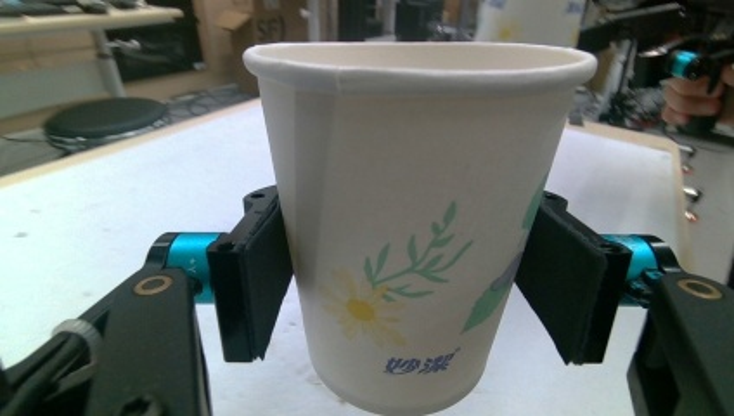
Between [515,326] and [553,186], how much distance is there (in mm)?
202

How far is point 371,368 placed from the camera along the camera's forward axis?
0.083m

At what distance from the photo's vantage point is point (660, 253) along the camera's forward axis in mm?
74

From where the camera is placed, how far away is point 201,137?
0.438m

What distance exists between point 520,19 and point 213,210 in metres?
0.261

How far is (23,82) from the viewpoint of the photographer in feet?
4.847

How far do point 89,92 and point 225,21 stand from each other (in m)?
1.001

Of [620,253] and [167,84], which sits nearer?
[620,253]

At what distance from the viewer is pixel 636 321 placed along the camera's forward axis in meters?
0.228

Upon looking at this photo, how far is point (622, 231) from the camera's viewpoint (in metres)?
0.310

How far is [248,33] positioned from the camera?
2337 millimetres

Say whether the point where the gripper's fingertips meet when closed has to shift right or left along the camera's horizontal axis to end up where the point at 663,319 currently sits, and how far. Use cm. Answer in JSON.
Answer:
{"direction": "right", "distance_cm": 3.8}

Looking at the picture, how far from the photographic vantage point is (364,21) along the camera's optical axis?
53.91 inches

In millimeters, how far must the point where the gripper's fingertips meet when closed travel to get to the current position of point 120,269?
224

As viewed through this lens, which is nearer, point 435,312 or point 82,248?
point 435,312

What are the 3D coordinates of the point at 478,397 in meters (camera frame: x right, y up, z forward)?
(0.055, -0.094, 0.184)

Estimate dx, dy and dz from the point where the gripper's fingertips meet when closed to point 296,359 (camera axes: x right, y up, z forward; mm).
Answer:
(-47, -73, 85)

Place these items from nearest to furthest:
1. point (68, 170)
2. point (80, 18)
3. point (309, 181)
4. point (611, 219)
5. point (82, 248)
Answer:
point (309, 181), point (82, 248), point (611, 219), point (68, 170), point (80, 18)

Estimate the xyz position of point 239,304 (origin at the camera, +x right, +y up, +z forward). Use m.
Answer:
(-0.025, -0.019, 0.074)

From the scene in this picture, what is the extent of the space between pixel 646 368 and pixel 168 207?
1.085 ft

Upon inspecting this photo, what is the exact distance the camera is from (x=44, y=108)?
1.553 metres

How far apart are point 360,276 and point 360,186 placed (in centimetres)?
1.9

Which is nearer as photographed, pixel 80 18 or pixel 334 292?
pixel 334 292

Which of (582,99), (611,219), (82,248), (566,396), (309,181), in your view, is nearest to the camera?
(309,181)

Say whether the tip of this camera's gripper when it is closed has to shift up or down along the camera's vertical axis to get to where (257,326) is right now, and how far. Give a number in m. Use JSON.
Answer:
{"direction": "down", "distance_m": 0.017}

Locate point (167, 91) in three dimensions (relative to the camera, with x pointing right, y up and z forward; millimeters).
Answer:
(-1303, 760, 2433)
